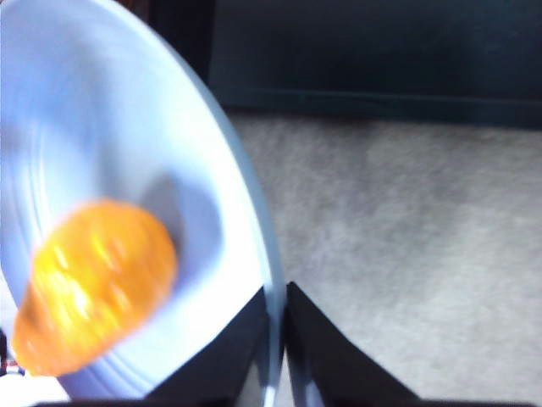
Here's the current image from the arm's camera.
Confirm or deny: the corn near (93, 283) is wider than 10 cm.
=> no
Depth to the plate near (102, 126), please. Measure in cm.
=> ~15.0 cm
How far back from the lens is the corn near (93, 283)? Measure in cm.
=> ~13.5 cm
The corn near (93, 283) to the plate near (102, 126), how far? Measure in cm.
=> ~6.0 cm
